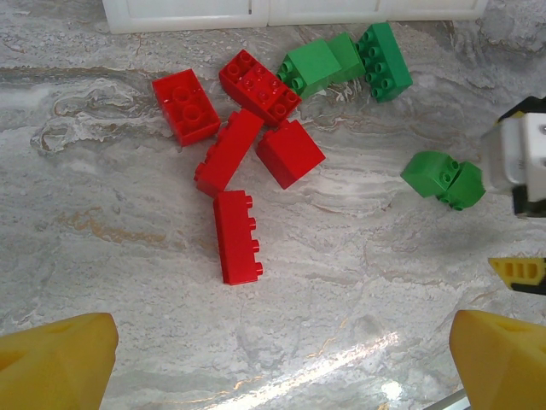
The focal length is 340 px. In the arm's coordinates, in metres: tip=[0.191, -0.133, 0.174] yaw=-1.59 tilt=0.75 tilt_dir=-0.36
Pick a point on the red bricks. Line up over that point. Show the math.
Red bricks: at (227, 151)
Going straight down, the gripper lands at: (216, 306)
Offset right in the image ≈ -0.001 m
Offset up in the image ≈ 0.106 m
Image right, in the arm's axes = (cos(yaw), sin(yaw)) = (cos(-1.59), sin(-1.59)) = (-0.019, -1.000)
Image up, in the arm's axes = (-sin(yaw), cos(yaw)) = (1.000, -0.019)
Move = offset right · image right + offset up · image up = -0.001 · (-0.019, -1.000) + 0.106 · (1.000, -0.019) = (0.106, -0.001) m
Target = tip + move = (0.191, -0.133) + (0.106, -0.001) = (0.297, -0.134) m
Distance to move = √(0.106² + (-0.001)²) = 0.106 m
Lined up to begin with (within 0.02 m)? 0.106 ≥ 0.02, so no
